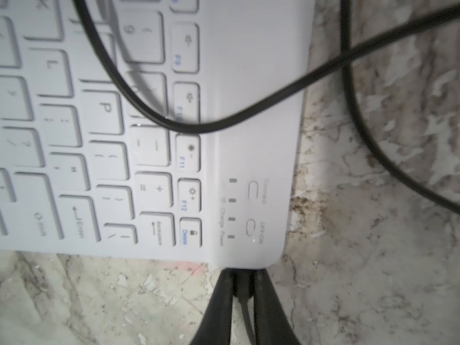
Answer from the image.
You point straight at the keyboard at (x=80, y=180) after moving 6.5 centimetres to the left and 5.0 centimetres up.
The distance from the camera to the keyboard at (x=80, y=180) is 7.8 centimetres.
